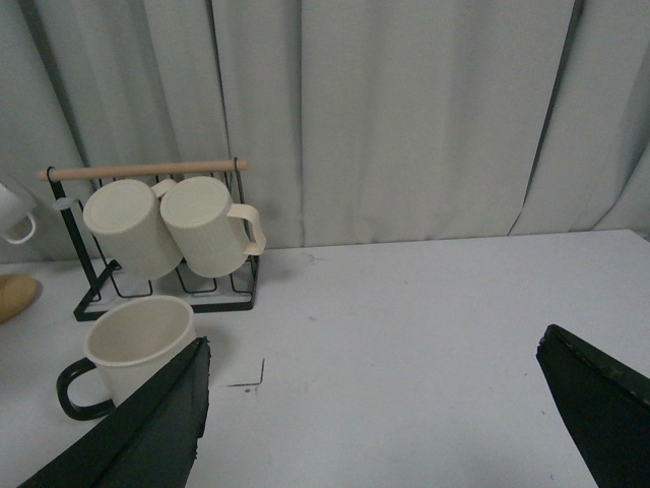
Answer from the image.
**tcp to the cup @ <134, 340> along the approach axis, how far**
Roughly 22.7 centimeters.

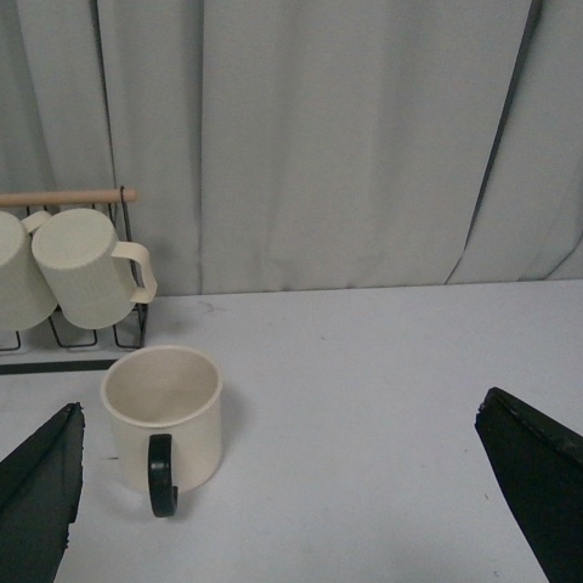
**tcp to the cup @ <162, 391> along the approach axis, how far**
Roughly 26.3 centimeters.

